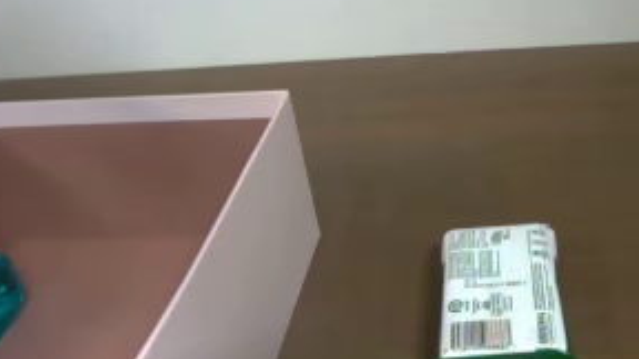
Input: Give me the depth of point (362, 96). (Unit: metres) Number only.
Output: 0.564
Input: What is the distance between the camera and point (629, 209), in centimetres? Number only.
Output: 38.8
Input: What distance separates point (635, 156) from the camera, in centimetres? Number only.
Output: 42.9
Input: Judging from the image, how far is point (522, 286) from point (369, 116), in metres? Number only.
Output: 0.251
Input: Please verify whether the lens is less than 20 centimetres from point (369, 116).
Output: No.
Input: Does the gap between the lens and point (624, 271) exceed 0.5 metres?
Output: No.
